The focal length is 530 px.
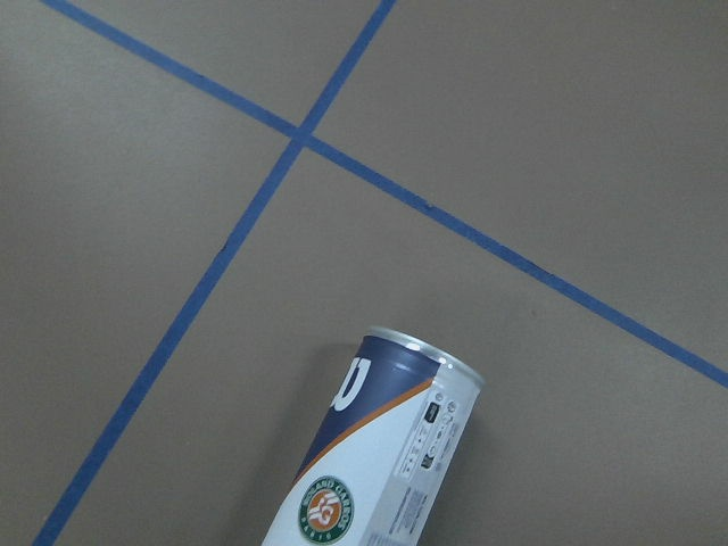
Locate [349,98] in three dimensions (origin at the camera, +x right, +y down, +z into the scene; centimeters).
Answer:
(-1.1, -13.0, 38.7)

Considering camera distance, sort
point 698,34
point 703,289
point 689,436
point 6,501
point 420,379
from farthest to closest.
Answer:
point 698,34 > point 703,289 > point 689,436 > point 6,501 > point 420,379

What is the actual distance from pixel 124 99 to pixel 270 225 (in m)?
0.132

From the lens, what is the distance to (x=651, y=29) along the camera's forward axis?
0.447 metres

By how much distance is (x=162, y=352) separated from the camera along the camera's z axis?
32.8 cm

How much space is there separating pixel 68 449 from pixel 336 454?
0.163 metres

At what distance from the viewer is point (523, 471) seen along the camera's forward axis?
347mm

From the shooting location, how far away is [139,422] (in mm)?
317

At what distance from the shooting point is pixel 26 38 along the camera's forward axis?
358mm

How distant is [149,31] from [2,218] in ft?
0.534

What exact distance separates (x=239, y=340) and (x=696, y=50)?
44.8 cm

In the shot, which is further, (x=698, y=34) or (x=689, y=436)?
(x=698, y=34)

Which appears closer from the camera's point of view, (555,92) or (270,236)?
(270,236)

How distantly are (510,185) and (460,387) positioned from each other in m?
0.176

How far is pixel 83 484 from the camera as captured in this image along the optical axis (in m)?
0.306

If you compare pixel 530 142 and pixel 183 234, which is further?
pixel 530 142

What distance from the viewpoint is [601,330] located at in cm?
37.8

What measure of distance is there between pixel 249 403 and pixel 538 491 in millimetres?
196

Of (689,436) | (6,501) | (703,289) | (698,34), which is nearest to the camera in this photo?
(6,501)

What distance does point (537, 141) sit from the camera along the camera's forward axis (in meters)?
0.404

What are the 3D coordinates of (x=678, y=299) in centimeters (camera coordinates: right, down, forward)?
(23.5, 1.8, 39.4)

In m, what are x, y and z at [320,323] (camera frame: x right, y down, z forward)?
(-0.029, 0.032, 0.347)

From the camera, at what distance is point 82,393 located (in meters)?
0.316
